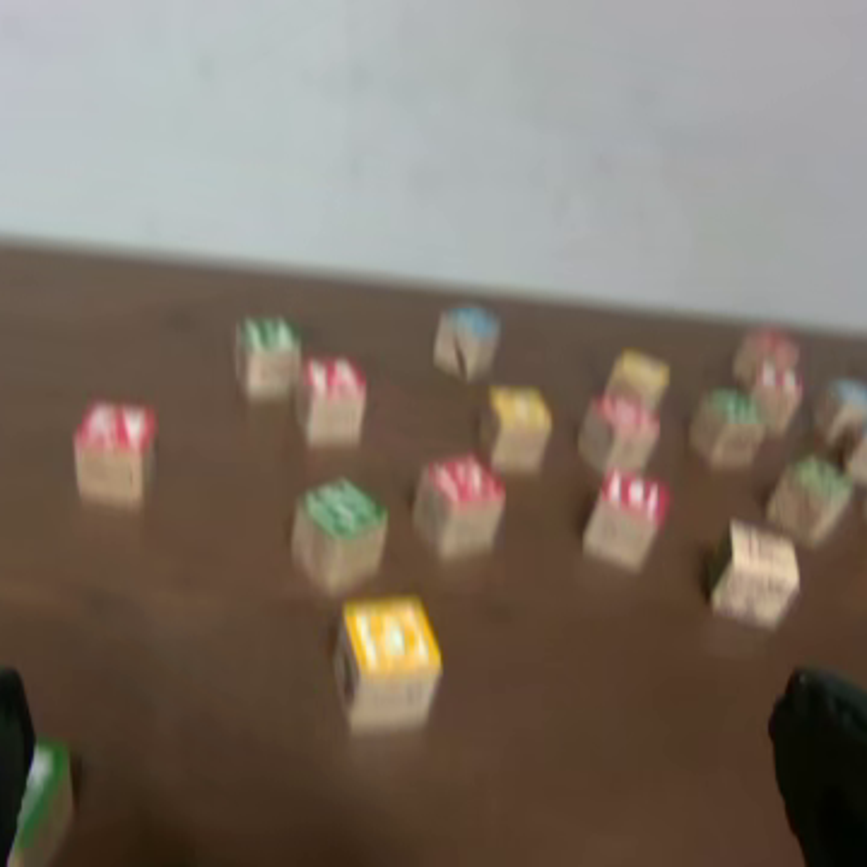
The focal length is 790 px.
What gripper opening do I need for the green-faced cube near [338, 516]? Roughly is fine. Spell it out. forty-five millimetres
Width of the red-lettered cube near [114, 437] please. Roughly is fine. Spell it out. thirty-two millimetres
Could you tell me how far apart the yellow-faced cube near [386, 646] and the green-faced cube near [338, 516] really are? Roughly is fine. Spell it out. sixty-nine millimetres
